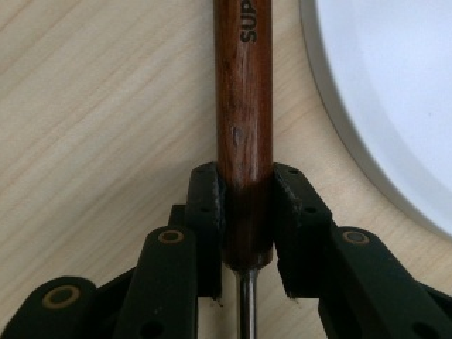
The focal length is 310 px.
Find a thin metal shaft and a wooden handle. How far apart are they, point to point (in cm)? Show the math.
Thin metal shaft: pixel (245, 276), depth ≈ 8.7 cm
Wooden handle: pixel (243, 16), depth ≈ 7.9 cm
Difference in the image plane ≈ 7.0 cm
Depth difference = 8.7 - 7.9 = 0.8 cm
Total distance = √(difference in the image plane² + depth difference²) = √(7.0² + 0.8²) = 7.0 cm
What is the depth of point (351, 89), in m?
0.10
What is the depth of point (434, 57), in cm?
9.7
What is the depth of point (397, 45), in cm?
9.6
